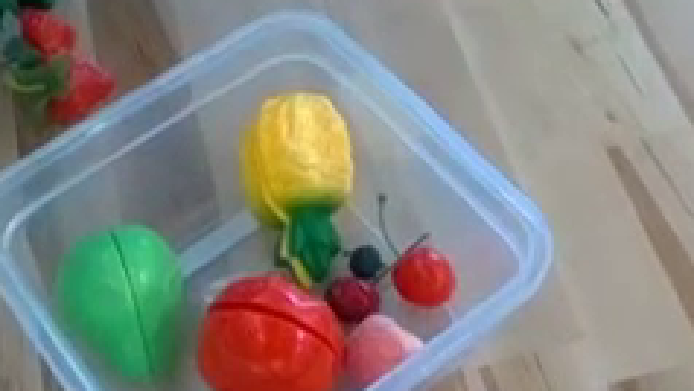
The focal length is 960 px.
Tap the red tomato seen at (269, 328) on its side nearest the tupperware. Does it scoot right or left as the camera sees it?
Right.

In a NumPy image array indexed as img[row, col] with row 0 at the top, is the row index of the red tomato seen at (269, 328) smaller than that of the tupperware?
No.

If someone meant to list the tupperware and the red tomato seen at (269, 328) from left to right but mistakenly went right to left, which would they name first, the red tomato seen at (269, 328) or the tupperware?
The red tomato.

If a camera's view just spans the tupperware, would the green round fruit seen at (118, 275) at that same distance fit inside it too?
Yes.

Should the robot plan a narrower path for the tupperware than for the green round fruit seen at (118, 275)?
No.

